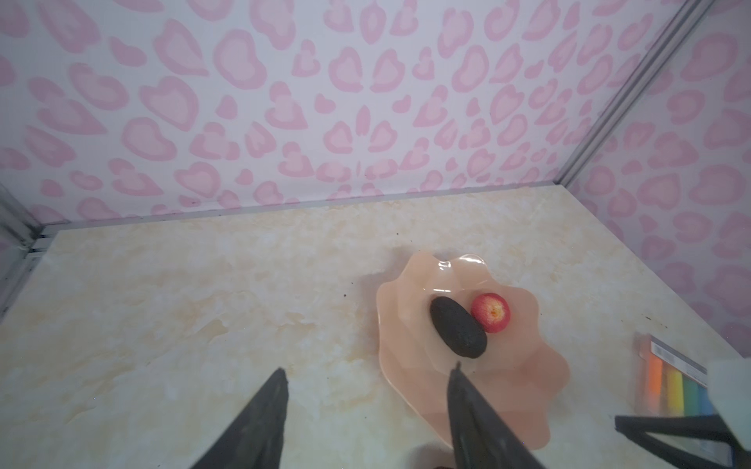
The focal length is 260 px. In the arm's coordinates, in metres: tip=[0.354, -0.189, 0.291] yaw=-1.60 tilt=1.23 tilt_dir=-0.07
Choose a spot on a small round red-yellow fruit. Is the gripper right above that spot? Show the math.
Small round red-yellow fruit: at (491, 311)
Where the gripper would land: (333, 466)
Gap right in the image ≈ 0.207 m
Gap up in the image ≈ 0.152 m
Image right, in the arm's axes = (cos(yaw), sin(yaw)) = (cos(-1.60), sin(-1.60)) = (-0.029, -1.000)
Image up, in the arm's axes = (-sin(yaw), cos(yaw)) = (1.000, -0.029)
Move = gap right × image right + gap up × image up = 0.207 × (-0.029, -1.000) + 0.152 × (1.000, -0.029) = (0.146, -0.211) m
Goal = tip + move = (0.354, -0.189) + (0.146, -0.211) = (0.500, -0.400) m
Distance to move = √(0.146² + (-0.211)²) = 0.257 m
Lined up (within 0.02 m)? 0.257 ≥ 0.02, so no
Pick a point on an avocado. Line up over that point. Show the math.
Avocado: at (460, 329)
Where the gripper would land: (333, 466)
Gap right in the image ≈ 0.162 m
Gap up in the image ≈ 0.133 m
Image right, in the arm's axes = (cos(yaw), sin(yaw)) = (cos(-1.60), sin(-1.60)) = (-0.029, -1.000)
Image up, in the arm's axes = (-sin(yaw), cos(yaw)) = (1.000, -0.029)
Move = gap right × image right + gap up × image up = 0.162 × (-0.029, -1.000) + 0.133 × (1.000, -0.029) = (0.128, -0.166) m
Goal = tip + move = (0.354, -0.189) + (0.128, -0.166) = (0.482, -0.355) m
Distance to move = √(0.128² + (-0.166)²) = 0.210 m
Lined up already (within 0.02 m)? 0.210 ≥ 0.02, so no
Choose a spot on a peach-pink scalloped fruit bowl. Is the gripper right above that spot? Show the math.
Peach-pink scalloped fruit bowl: at (520, 373)
Where the gripper would land: (333, 466)
Gap right in the image ≈ 0.243 m
Gap up in the image ≈ 0.087 m
Image right, in the arm's axes = (cos(yaw), sin(yaw)) = (cos(-1.60), sin(-1.60)) = (-0.029, -1.000)
Image up, in the arm's axes = (-sin(yaw), cos(yaw)) = (1.000, -0.029)
Move = gap right × image right + gap up × image up = 0.243 × (-0.029, -1.000) + 0.087 × (1.000, -0.029) = (0.080, -0.246) m
Goal = tip + move = (0.354, -0.189) + (0.080, -0.246) = (0.434, -0.435) m
Distance to move = √(0.080² + (-0.246)²) = 0.259 m
Lined up (within 0.02 m)? 0.259 ≥ 0.02, so no
